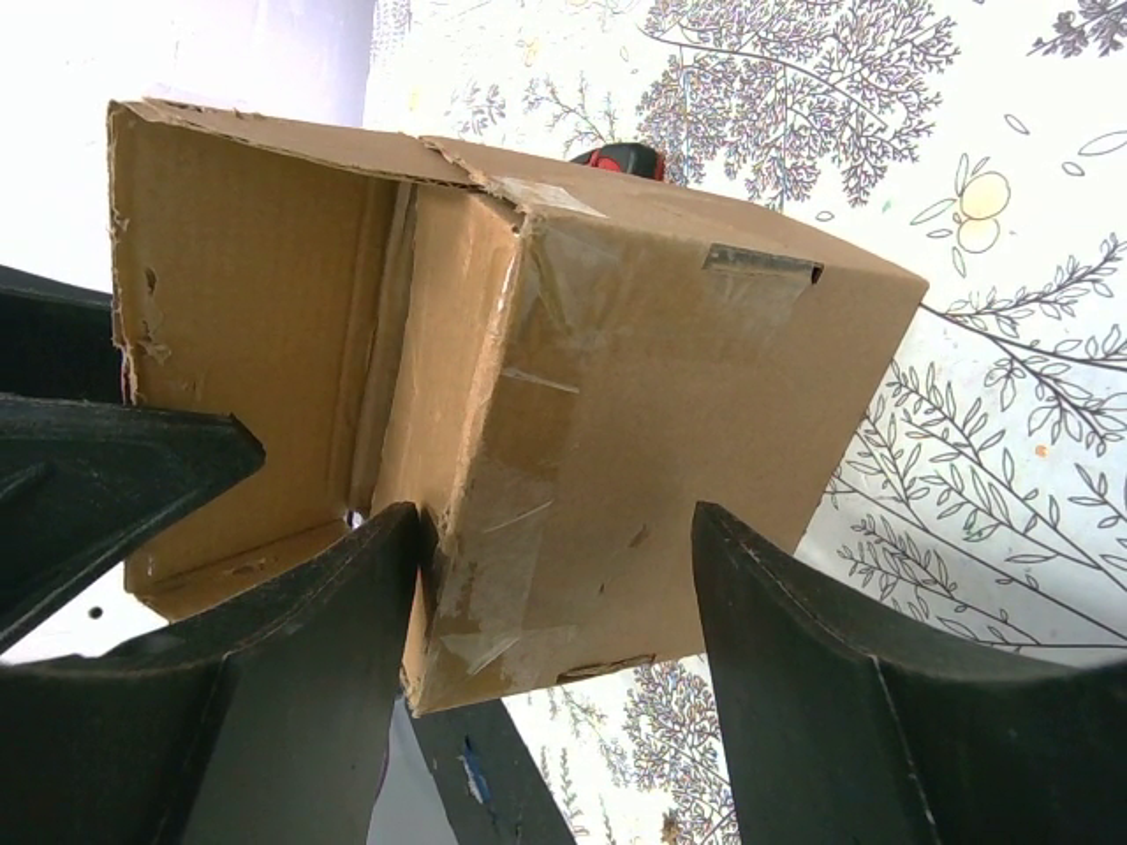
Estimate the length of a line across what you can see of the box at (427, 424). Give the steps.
Actual size ~ 15.3 cm
Endpoints: (126, 362), (817, 505)
Apparent size = sqrt((817 - 126)**2 + (505 - 362)**2) = 706 px
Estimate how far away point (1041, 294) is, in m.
0.132
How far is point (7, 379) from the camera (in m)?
0.155
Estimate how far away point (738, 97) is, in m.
0.203
